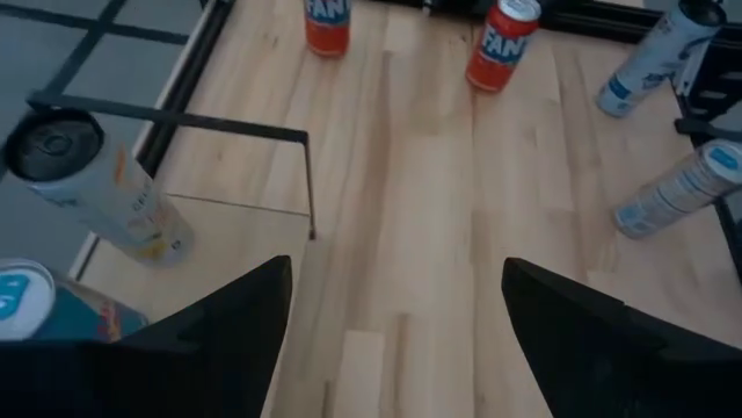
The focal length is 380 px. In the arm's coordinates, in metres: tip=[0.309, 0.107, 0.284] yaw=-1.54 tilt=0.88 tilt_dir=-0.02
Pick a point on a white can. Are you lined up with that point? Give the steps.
White can: pixel (704, 178)
Going straight down, the gripper lands at: (369, 387)
Offset right in the picture ≈ 0.329 m
Offset up in the picture ≈ 0.177 m
Picture right, in the arm's axes = (cos(yaw), sin(yaw)) = (cos(-1.54), sin(-1.54)) = (0.031, -1.000)
Picture up, in the arm's axes = (-sin(yaw), cos(yaw)) = (1.000, 0.031)
Move = offset right × picture right + offset up × picture up = 0.329 × (0.031, -1.000) + 0.177 × (1.000, 0.031) = (0.187, -0.324) m
Target = tip + move = (0.309, 0.107) + (0.187, -0.324) = (0.496, -0.217) m
Distance to move = √(0.187² + (-0.324)²) = 0.374 m
Lined up (within 0.02 m)? 0.374 ≥ 0.02, so no
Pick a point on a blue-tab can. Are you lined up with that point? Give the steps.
Blue-tab can: pixel (52, 309)
Going straight down, the gripper lands at: (369, 387)
Offset right in the picture ≈ -0.184 m
Offset up in the picture ≈ 0.020 m
Picture right, in the arm's axes = (cos(yaw), sin(yaw)) = (cos(-1.54), sin(-1.54)) = (0.031, -1.000)
Picture up, in the arm's axes = (-sin(yaw), cos(yaw)) = (1.000, 0.031)
Move = offset right × picture right + offset up × picture up = -0.184 × (0.031, -1.000) + 0.020 × (1.000, 0.031) = (0.014, 0.185) m
Target = tip + move = (0.309, 0.107) + (0.014, 0.185) = (0.323, 0.292) m
Distance to move = √(0.014² + 0.185²) = 0.186 m
Lined up (within 0.02 m)? 0.186 ≥ 0.02, so no
